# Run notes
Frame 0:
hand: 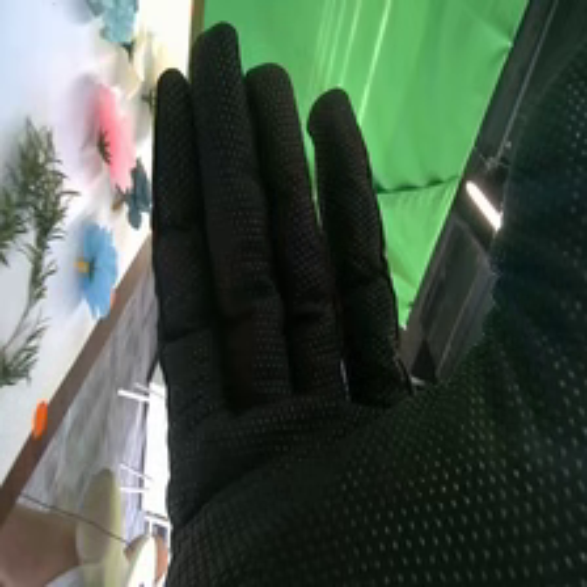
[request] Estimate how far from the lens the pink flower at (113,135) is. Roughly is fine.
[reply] 25 cm
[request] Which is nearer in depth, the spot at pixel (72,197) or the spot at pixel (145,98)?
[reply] the spot at pixel (72,197)
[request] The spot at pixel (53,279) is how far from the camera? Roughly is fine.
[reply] 23 cm
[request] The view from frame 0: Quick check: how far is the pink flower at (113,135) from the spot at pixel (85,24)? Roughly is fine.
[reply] 5 cm
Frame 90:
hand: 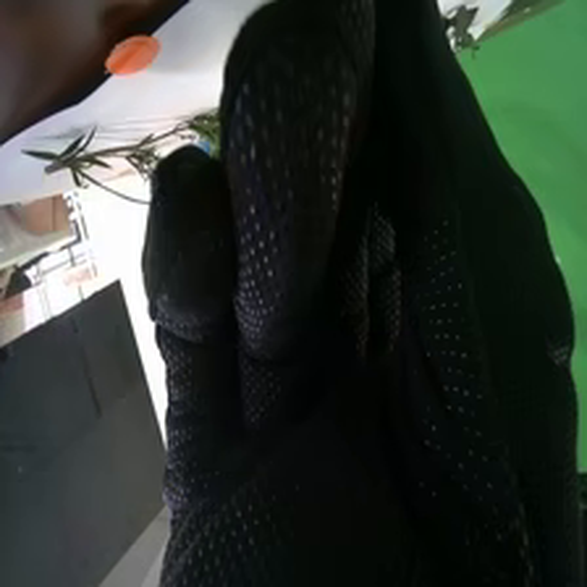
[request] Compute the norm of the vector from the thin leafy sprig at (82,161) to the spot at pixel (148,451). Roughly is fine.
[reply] 74 cm
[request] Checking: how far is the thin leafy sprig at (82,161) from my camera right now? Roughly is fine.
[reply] 13 cm
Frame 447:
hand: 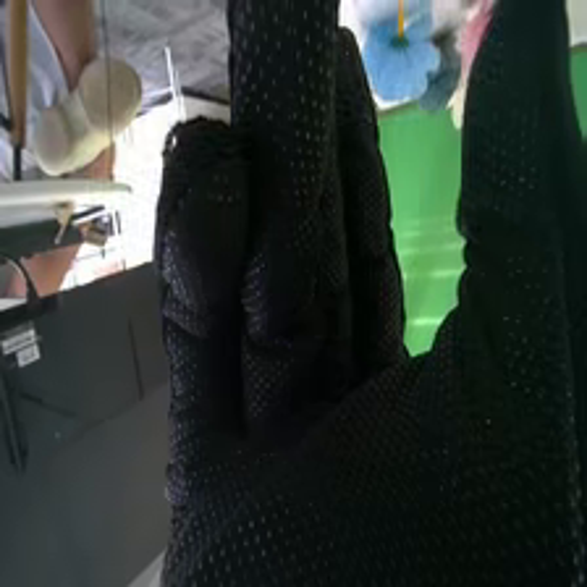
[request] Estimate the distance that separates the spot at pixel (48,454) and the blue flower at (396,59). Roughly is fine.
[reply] 61 cm
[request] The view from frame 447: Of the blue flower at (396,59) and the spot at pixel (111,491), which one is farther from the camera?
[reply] the spot at pixel (111,491)
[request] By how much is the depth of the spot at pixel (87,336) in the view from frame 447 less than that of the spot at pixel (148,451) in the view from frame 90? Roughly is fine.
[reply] 22 cm
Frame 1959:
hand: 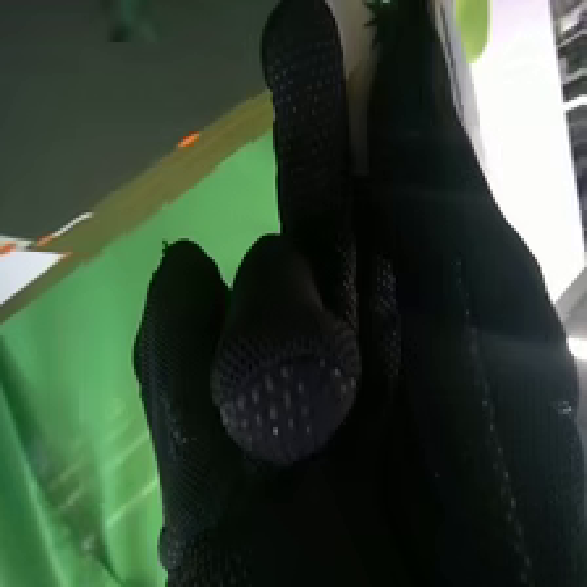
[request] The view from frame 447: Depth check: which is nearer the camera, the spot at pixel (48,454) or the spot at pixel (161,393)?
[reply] the spot at pixel (48,454)
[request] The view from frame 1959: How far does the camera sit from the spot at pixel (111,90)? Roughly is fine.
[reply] 19 cm
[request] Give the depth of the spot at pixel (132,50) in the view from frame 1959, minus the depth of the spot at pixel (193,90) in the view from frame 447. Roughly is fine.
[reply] -266 cm
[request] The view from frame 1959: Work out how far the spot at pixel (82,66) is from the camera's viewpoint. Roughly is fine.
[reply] 17 cm
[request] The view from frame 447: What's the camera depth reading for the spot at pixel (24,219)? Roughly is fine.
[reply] 44 cm
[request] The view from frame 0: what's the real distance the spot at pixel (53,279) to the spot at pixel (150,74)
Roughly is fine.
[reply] 15 cm
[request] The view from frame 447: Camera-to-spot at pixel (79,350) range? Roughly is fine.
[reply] 53 cm
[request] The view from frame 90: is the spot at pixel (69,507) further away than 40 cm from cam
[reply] yes
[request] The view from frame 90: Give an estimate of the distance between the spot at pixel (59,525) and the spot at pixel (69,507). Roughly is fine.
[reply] 2 cm
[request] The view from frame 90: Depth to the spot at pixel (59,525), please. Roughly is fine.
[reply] 60 cm
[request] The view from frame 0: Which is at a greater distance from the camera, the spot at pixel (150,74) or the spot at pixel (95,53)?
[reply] the spot at pixel (150,74)
